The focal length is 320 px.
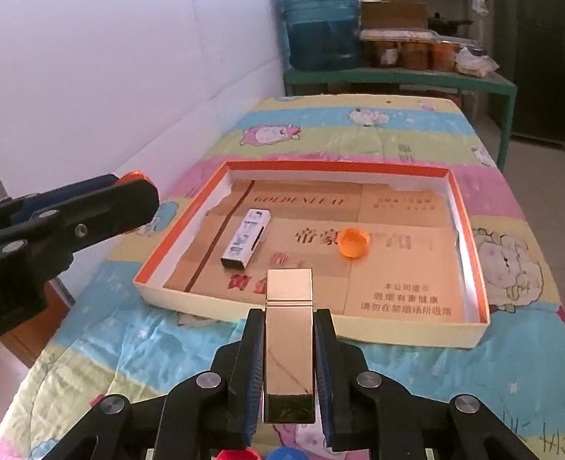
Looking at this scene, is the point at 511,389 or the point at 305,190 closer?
the point at 511,389

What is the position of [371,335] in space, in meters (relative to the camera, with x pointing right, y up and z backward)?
(0.066, -0.078, -0.219)

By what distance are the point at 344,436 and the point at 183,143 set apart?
0.525 meters

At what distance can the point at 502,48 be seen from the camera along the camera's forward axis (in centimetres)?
139.4

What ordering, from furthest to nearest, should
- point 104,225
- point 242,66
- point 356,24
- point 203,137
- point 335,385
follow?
point 356,24, point 242,66, point 203,137, point 104,225, point 335,385

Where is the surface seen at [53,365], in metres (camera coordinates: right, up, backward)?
(-0.228, -0.131, -0.233)

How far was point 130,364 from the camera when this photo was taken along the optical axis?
234mm

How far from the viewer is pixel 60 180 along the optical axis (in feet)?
0.948

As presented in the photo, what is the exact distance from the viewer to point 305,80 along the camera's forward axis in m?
0.998

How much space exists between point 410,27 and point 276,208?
0.987m

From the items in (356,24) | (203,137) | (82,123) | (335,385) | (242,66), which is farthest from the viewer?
(356,24)

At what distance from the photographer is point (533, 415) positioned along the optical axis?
0.145 meters

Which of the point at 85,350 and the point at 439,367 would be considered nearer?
the point at 439,367

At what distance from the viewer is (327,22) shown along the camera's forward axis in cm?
89.7

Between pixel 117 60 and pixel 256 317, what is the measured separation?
407 mm

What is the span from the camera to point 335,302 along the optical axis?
0.262 m

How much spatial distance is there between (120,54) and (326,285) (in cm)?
39.2

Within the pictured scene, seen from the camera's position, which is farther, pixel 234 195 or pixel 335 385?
pixel 234 195

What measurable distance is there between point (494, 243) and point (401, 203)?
118 millimetres

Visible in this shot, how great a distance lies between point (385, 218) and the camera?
0.334 meters

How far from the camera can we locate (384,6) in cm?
88.0

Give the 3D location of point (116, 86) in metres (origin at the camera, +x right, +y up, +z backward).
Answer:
(-0.221, 0.190, -0.350)

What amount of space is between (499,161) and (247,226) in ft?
3.602
